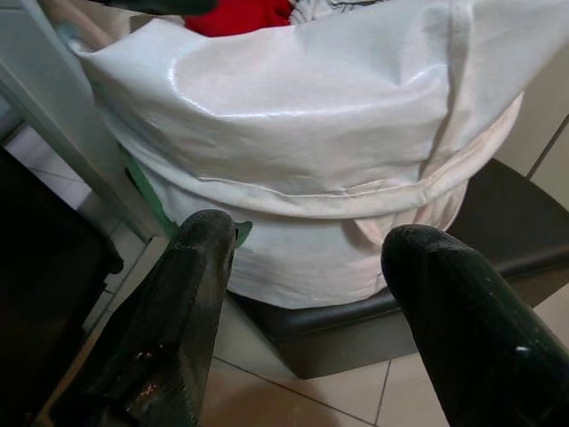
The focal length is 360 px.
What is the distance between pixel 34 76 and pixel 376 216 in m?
0.556

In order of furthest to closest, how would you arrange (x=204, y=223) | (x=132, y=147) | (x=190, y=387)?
(x=132, y=147)
(x=204, y=223)
(x=190, y=387)

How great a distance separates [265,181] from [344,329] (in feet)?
0.823

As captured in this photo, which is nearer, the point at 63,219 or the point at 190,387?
the point at 190,387

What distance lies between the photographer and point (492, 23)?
0.168 metres

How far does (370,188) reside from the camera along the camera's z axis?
216 millimetres

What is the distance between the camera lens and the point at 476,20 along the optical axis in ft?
0.543

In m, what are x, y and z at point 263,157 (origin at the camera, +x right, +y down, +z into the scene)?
(-0.011, -0.029, 0.197)

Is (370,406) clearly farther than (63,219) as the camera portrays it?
No

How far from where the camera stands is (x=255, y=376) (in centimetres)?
65.3

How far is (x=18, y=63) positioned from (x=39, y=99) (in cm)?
6.7

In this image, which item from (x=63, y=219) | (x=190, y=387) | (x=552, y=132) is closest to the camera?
(x=190, y=387)

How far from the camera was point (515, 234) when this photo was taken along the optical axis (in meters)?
0.368

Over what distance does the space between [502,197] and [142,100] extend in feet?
1.244

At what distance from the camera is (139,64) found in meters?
0.167

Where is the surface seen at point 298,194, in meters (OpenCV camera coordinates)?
(0.009, -0.010, 0.219)

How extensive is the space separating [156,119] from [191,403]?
6.31 inches

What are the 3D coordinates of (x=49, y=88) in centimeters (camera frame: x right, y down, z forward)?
(-35.4, -18.5, 54.0)

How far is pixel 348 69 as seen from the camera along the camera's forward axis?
178mm

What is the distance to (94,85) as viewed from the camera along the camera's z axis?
0.204 metres

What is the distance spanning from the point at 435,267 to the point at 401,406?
2.014 feet

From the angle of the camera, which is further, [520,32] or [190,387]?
[520,32]

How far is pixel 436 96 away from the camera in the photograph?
0.600 feet
